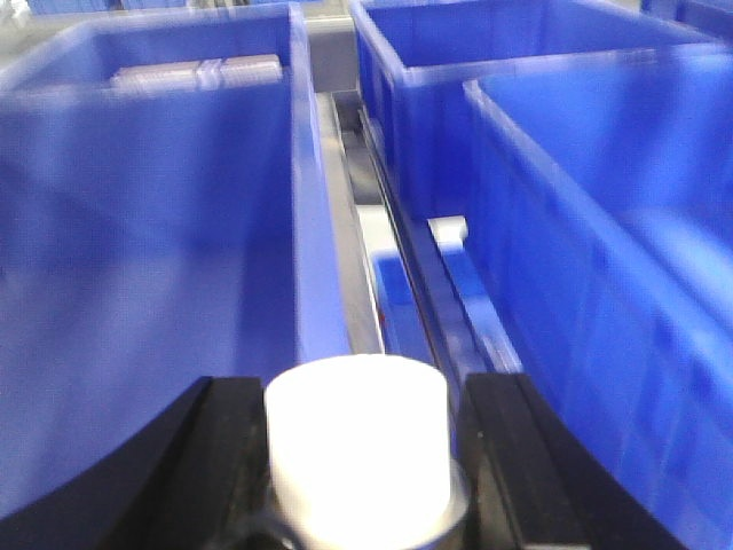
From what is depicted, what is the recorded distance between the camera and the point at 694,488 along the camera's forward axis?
0.809ft

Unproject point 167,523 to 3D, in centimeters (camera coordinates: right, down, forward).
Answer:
(-2.4, 3.6, 7.5)

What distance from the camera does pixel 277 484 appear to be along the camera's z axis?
96mm

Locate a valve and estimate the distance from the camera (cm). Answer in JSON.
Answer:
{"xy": [357, 441], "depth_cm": 9.1}

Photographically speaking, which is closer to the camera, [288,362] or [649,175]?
[288,362]

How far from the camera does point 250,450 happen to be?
93 millimetres

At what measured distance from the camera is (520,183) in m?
0.410

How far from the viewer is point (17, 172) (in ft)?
1.693

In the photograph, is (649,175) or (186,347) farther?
(649,175)

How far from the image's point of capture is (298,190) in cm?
33.6

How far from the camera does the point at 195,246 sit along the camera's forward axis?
57.7 centimetres

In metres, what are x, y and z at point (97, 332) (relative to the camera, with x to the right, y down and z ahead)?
(-0.220, 0.072, 0.493)

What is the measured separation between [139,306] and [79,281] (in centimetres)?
8.3

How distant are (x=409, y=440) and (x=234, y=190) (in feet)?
1.594

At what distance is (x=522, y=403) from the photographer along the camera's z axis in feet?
0.325

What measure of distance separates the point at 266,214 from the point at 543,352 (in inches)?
11.62

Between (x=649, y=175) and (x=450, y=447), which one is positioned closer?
(x=450, y=447)

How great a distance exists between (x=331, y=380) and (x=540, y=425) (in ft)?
0.115
